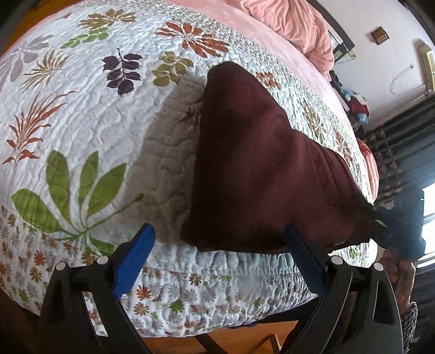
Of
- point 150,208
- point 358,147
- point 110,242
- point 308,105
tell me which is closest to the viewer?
point 110,242

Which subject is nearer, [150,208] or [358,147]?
[150,208]

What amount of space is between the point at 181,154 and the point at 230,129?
0.066 m

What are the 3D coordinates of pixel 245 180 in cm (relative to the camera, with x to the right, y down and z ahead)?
(2.1, 0.3, 12.3)

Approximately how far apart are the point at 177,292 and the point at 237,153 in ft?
0.431

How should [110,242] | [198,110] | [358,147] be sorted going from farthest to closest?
[358,147], [198,110], [110,242]

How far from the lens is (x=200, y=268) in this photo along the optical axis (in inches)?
5.74

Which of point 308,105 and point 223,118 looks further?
point 308,105

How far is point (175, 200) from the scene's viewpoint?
15.9 cm

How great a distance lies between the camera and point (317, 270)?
67 mm

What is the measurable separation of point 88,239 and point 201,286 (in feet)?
0.369

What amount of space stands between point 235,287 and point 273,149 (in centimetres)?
14.5

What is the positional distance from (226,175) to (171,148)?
3.15 inches

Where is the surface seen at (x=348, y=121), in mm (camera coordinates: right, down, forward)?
(932, -401, 899)

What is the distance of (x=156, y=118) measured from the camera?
17.3cm

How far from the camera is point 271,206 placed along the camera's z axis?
12.3 centimetres

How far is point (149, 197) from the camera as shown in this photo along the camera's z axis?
147 millimetres

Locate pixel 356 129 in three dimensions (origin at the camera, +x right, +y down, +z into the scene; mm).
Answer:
(2120, -735, 1884)

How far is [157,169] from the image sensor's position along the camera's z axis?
0.159m

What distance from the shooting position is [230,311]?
0.452 ft

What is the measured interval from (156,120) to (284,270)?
24.8 cm

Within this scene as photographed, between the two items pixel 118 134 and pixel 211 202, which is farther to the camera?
pixel 118 134

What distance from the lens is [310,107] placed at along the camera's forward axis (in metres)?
0.441
